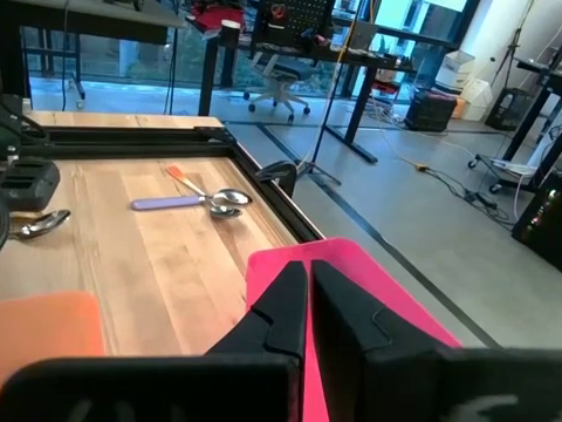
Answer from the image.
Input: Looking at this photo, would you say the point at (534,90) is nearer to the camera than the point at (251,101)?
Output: No.
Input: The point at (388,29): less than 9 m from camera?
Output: Yes.
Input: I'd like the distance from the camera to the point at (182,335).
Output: 0.33 m.
